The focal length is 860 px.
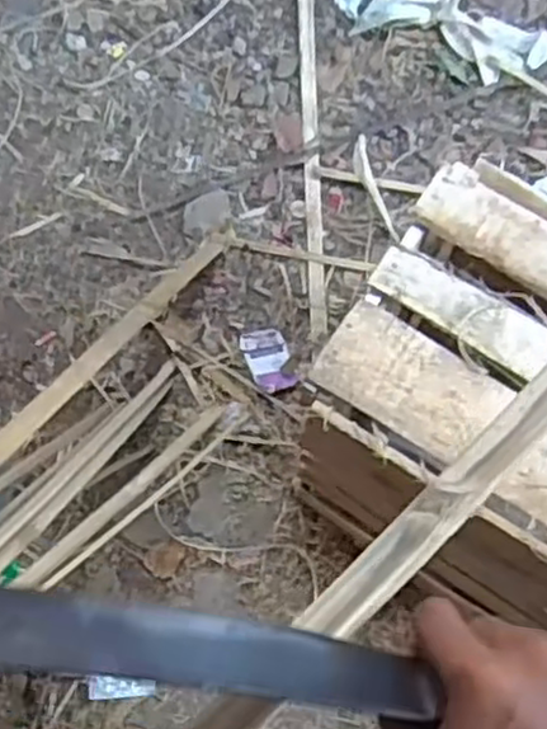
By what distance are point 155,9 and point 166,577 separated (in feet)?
3.123

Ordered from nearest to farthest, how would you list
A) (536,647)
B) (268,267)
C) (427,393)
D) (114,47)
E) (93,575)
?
1. (536,647)
2. (427,393)
3. (93,575)
4. (268,267)
5. (114,47)

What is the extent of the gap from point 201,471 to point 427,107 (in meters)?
0.704

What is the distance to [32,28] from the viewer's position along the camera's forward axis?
4.876 feet

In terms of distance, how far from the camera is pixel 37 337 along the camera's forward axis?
4.213 ft

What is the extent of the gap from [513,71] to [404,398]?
33.73 inches

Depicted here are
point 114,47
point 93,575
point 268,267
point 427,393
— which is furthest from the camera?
point 114,47

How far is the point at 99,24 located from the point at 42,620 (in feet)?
4.503

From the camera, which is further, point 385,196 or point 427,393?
point 385,196

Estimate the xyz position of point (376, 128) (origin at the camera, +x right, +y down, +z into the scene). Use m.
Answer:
(0.161, -0.369, 1.445)

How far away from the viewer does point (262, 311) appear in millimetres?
1325

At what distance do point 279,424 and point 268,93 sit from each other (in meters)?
0.557

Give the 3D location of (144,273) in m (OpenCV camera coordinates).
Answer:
(-0.199, -0.136, 1.336)

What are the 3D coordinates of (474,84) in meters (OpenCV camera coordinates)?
(0.321, -0.445, 1.486)

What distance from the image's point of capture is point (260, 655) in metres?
0.337

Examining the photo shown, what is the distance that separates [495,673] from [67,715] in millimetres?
897

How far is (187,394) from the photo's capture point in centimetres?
126.7

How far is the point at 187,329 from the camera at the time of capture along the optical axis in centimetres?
130.5

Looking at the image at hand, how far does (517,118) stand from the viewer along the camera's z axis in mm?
1465

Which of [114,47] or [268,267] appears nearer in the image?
[268,267]

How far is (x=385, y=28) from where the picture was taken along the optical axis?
4.924ft

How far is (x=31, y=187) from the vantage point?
1386mm
